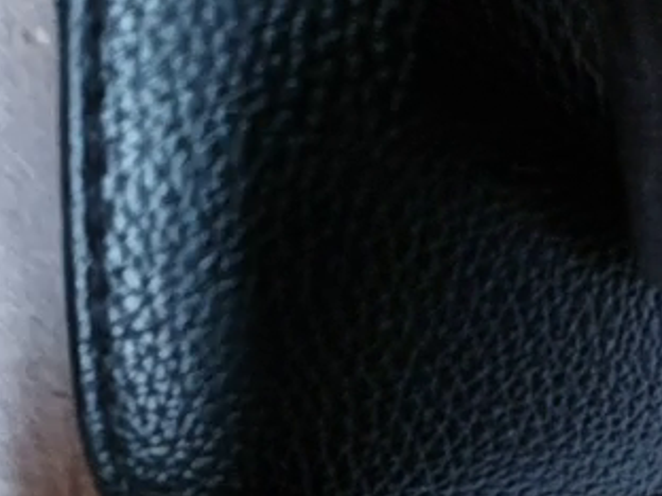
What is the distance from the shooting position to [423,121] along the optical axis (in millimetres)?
82

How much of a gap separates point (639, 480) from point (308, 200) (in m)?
0.068

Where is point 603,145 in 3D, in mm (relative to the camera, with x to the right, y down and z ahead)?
(35, -13, 88)

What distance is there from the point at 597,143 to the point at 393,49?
3.0 centimetres

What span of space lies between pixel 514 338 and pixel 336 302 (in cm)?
2.4

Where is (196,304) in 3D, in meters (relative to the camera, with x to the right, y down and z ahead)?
(-0.015, 0.006, 0.080)

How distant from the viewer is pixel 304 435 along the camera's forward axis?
0.281 feet

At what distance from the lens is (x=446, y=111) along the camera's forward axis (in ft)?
0.270

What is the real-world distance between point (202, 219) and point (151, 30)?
22 mm

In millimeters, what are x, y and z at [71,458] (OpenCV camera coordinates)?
(-34, 29, 89)

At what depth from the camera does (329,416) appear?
86 millimetres

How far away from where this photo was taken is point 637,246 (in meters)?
0.088

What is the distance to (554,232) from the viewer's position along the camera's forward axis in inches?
3.48

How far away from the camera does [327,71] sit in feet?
0.258

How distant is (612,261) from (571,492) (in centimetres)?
3.4

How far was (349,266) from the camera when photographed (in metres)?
0.083

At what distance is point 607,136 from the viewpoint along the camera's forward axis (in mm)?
88

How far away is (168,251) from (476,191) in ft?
0.120
